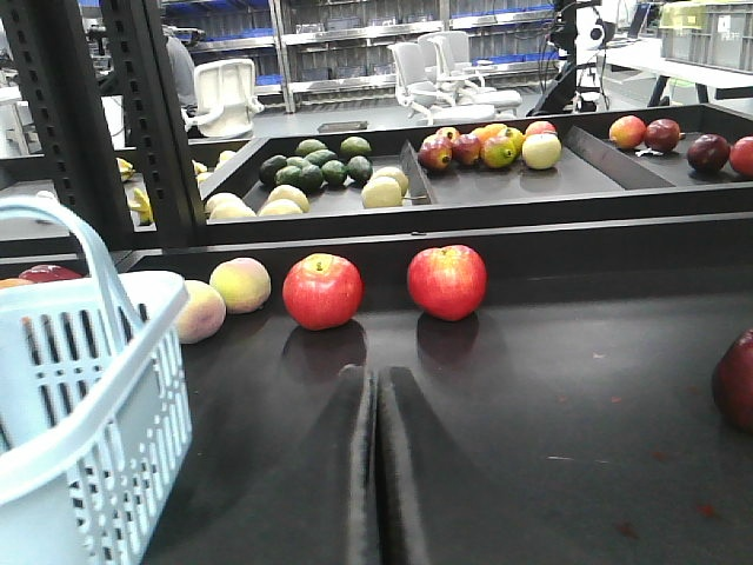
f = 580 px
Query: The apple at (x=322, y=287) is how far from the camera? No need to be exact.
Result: Estimated at 0.69 m.
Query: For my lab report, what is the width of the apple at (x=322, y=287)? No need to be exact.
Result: About 0.10 m across.
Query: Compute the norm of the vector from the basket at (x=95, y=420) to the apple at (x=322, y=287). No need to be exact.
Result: 0.40 m or so.
